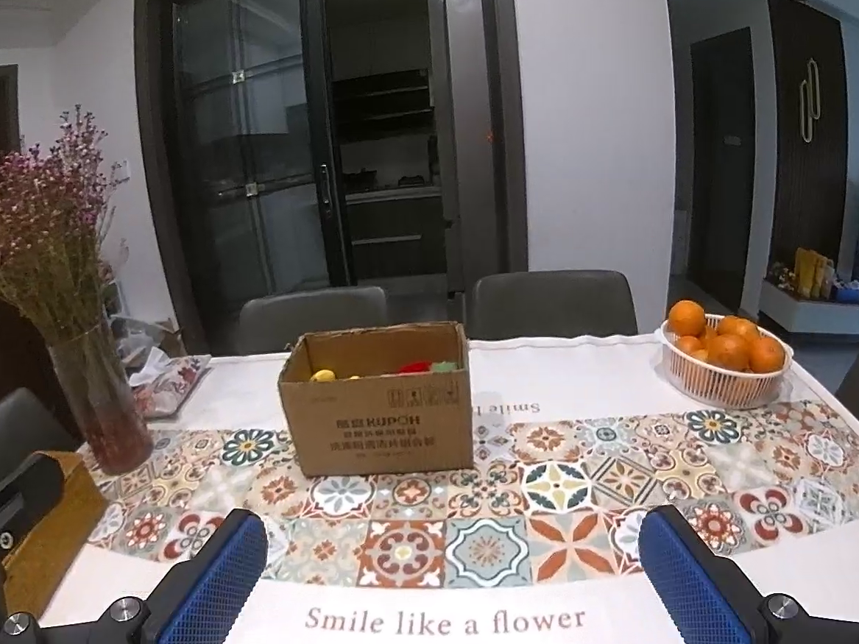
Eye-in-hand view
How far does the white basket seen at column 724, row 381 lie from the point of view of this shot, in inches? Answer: About 25.1 in
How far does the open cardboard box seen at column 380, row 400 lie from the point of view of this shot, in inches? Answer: About 21.0 in
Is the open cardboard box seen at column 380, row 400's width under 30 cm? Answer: Yes
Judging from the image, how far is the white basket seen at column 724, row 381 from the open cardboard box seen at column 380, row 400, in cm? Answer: About 53.5 cm
